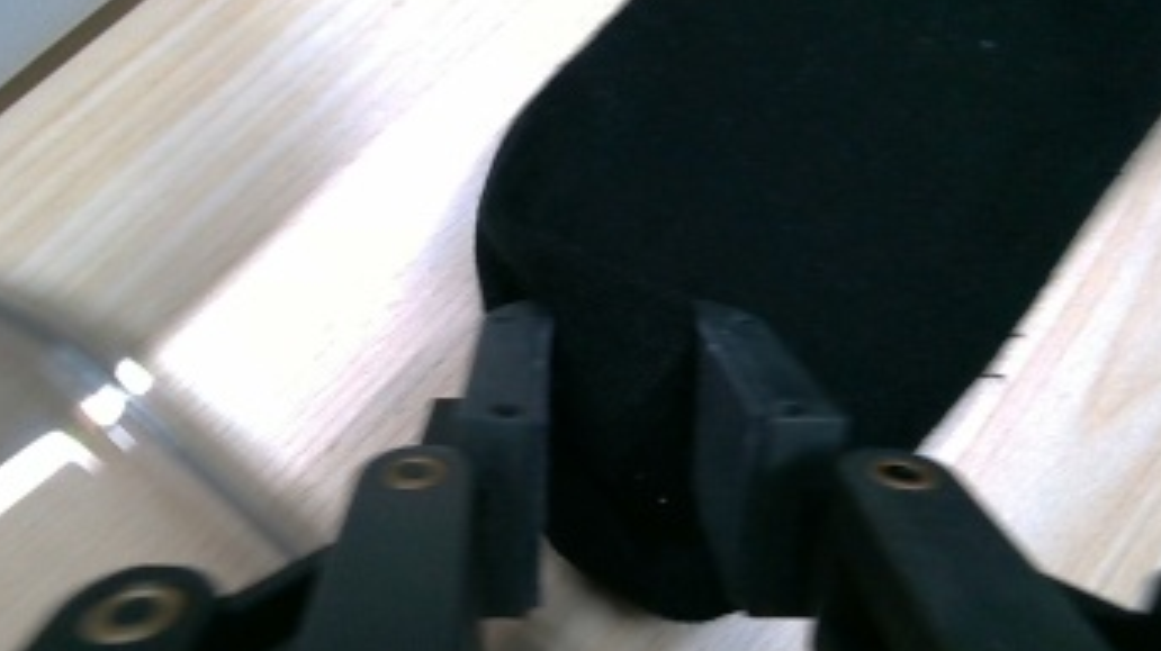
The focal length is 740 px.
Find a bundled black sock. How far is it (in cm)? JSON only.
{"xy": [821, 150], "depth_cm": 11.5}
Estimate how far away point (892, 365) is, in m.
0.107
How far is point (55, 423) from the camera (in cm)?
10.4
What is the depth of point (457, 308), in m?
0.115
